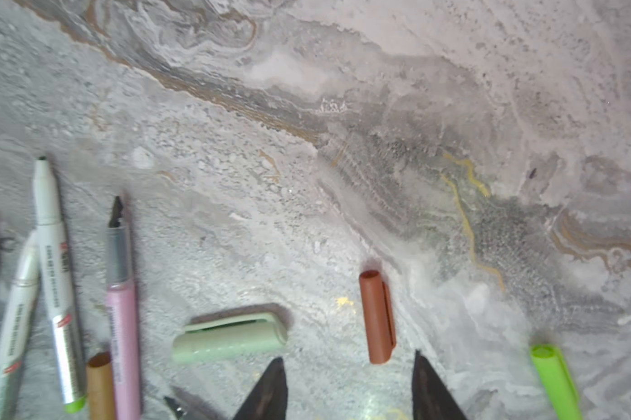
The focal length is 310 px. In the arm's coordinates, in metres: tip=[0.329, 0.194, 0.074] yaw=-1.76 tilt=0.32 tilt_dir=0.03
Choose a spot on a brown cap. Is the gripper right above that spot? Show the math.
Brown cap: pixel (376, 317)
Spot straight below the gripper: (352, 287)
Gap right in the picture ≈ 0.012 m
Gap up in the picture ≈ -0.010 m
Picture right, in the arm's axes = (cos(yaw), sin(yaw)) = (cos(-1.76), sin(-1.76)) = (-0.188, -0.982)
Picture up, in the arm's axes = (-sin(yaw), cos(yaw)) = (0.982, -0.188)
Move = gap right × picture right + gap up × picture up = 0.012 × (-0.188, -0.982) + (-0.010) × (0.982, -0.188) = (-0.012, -0.010) m
Goal = tip + move = (0.329, 0.194) + (-0.012, -0.010) = (0.317, 0.184) m
Distance to move = √((-0.012)² + (-0.010)²) = 0.016 m
Lined up (within 0.02 m)? 0.016 < 0.02, so yes
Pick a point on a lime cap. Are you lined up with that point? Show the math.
Lime cap: pixel (556, 384)
Spot straight below the gripper: (352, 287)
Gap right in the picture ≈ 0.099 m
Gap up in the picture ≈ -0.041 m
Picture right, in the arm's axes = (cos(yaw), sin(yaw)) = (cos(-1.76), sin(-1.76)) = (-0.188, -0.982)
Picture up, in the arm's axes = (-sin(yaw), cos(yaw)) = (0.982, -0.188)
Move = gap right × picture right + gap up × picture up = 0.099 × (-0.188, -0.982) + (-0.041) × (0.982, -0.188) = (-0.059, -0.090) m
Goal = tip + move = (0.329, 0.194) + (-0.059, -0.090) = (0.270, 0.104) m
Distance to move = √((-0.059)² + (-0.090)²) = 0.108 m
Lined up (within 0.02 m)? 0.108 ≥ 0.02, so no
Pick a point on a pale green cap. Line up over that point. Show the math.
Pale green cap: pixel (228, 338)
Spot straight below the gripper: (352, 287)
Gap right in the picture ≈ -0.062 m
Gap up in the picture ≈ -0.023 m
Picture right, in the arm's axes = (cos(yaw), sin(yaw)) = (cos(-1.76), sin(-1.76)) = (-0.188, -0.982)
Picture up, in the arm's axes = (-sin(yaw), cos(yaw)) = (0.982, -0.188)
Move = gap right × picture right + gap up × picture up = -0.062 × (-0.188, -0.982) + (-0.023) × (0.982, -0.188) = (-0.011, 0.065) m
Goal = tip + move = (0.329, 0.194) + (-0.011, 0.065) = (0.318, 0.259) m
Distance to move = √((-0.011)² + 0.065²) = 0.066 m
Already lined up (within 0.02 m)? 0.066 ≥ 0.02, so no
